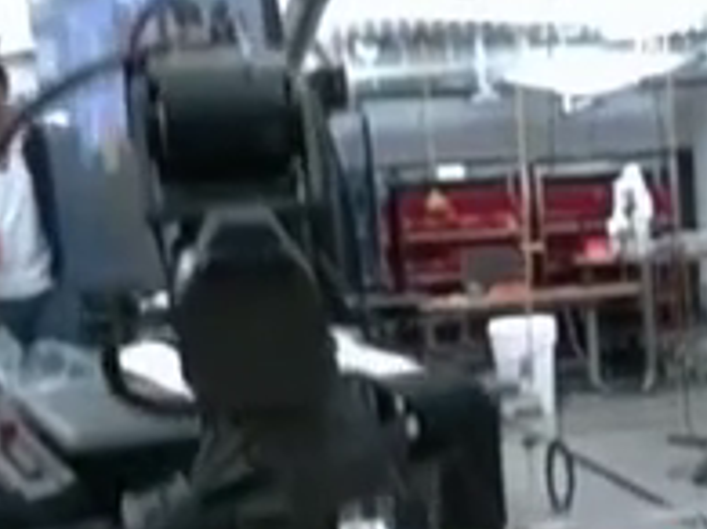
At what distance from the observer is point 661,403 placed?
5344 mm

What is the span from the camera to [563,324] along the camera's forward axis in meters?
5.40

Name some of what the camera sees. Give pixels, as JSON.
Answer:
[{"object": "person", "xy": [9, 179]}]

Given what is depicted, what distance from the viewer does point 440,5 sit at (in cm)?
525.4

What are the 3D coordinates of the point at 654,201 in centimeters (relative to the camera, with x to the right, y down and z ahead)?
(138.2, -28.7, 535.3)

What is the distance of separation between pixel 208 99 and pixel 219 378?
0.12 meters

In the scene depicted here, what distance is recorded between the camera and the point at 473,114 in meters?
5.32

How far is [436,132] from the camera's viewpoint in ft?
17.46

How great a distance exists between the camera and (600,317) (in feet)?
17.67

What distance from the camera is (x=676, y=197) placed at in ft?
17.58

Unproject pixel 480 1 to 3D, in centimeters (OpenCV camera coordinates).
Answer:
(56.7, -111.7, 524.6)

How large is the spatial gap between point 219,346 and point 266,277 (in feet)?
0.11

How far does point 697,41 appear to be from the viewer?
5.24 metres
